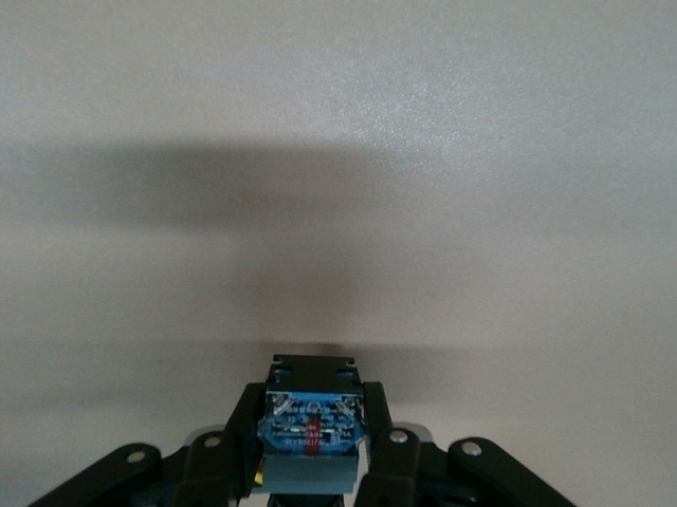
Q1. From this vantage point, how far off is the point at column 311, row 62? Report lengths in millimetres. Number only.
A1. 143

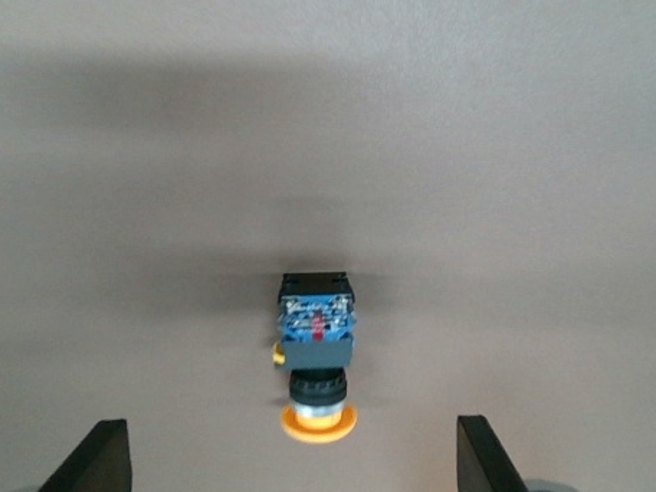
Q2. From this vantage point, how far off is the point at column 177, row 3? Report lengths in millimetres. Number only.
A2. 232

